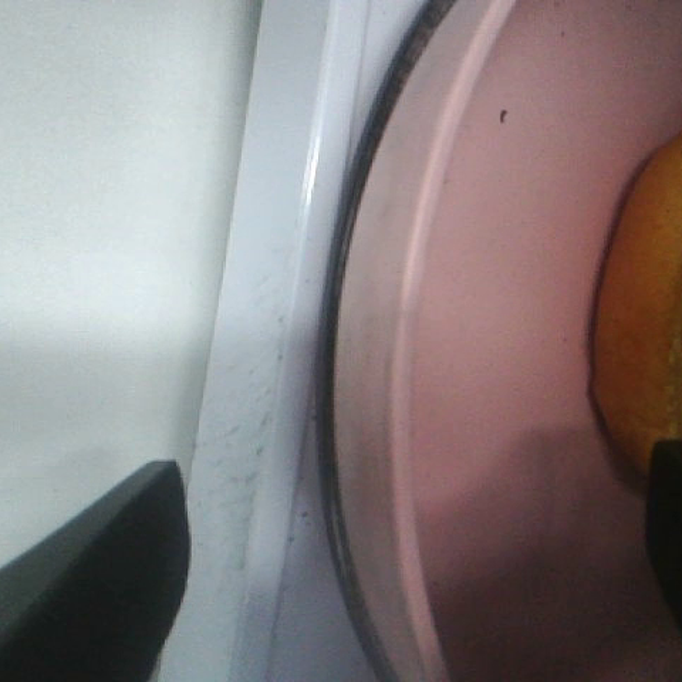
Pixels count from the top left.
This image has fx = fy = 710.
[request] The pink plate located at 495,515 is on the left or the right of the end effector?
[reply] Right
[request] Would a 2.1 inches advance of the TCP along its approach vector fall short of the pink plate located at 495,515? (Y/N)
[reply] N
